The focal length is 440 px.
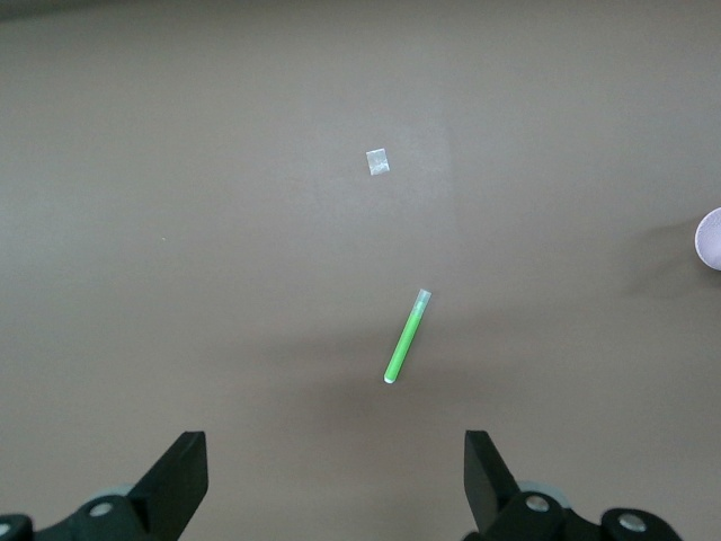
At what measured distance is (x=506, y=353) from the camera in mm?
576

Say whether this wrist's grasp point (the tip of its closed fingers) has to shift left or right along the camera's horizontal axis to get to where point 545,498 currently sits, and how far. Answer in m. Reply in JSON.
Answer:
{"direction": "right", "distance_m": 0.054}

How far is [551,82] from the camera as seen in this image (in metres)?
0.54

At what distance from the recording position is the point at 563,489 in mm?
590

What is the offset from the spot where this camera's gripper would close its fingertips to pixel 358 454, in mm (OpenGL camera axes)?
(3, -185, -436)

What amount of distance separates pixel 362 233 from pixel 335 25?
264 mm

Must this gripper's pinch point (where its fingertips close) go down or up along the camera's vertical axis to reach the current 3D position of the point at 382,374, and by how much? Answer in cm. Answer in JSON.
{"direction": "down", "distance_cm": 7.1}

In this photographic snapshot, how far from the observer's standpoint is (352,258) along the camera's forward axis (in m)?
0.57

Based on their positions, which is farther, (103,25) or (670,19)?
(103,25)

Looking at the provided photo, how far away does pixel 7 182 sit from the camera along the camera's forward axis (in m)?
0.59

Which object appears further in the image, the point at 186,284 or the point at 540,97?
the point at 186,284

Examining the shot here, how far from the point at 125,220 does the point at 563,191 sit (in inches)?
22.70

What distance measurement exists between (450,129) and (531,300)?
24.4 centimetres

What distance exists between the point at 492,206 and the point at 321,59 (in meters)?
0.29

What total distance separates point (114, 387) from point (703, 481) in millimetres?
813

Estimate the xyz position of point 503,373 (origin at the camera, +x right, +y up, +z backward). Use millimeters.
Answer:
(185, -130, -579)

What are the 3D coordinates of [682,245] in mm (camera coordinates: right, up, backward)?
(405, 39, -551)

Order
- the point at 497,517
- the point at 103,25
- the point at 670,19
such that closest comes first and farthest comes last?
the point at 497,517, the point at 670,19, the point at 103,25

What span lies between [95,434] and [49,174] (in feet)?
1.21

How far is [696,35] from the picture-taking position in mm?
524

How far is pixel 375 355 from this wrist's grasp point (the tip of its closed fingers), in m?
0.42

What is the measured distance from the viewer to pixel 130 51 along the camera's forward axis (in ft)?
1.84

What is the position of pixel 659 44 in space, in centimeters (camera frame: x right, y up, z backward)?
(36.0, 28.1, -52.7)

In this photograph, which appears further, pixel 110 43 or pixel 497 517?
pixel 110 43

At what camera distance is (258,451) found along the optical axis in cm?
60.7

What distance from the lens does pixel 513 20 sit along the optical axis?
1.751ft

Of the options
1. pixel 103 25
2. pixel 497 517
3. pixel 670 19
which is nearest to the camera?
pixel 497 517
